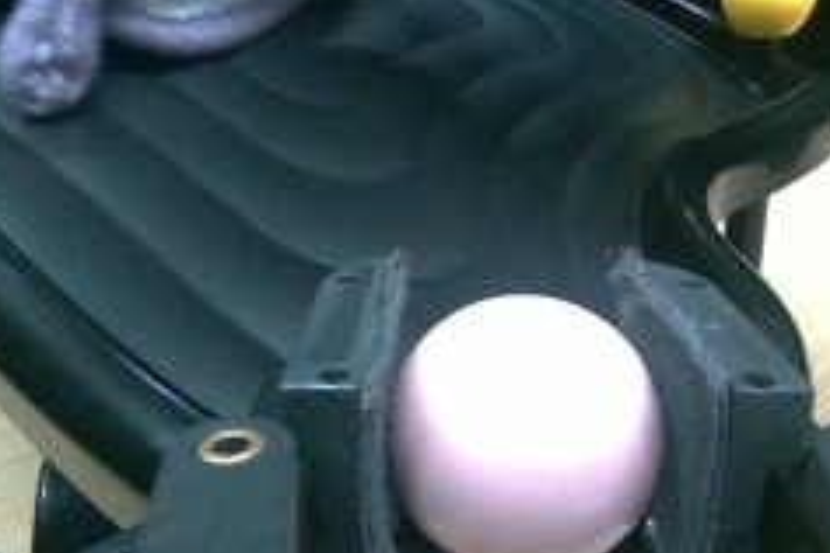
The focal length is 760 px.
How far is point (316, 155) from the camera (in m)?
0.189
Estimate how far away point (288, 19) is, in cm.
22.9
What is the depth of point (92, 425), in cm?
9.9
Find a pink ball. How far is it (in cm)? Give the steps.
Location: (527, 425)
Edge pixels: (393, 435), (660, 435)
Size in the image = 660 - 393 = 267 px
True size ≈ 3.0 cm
Distance = focal length · true size / size in the image = 760 · 3.0 / 267 = 8.5 cm
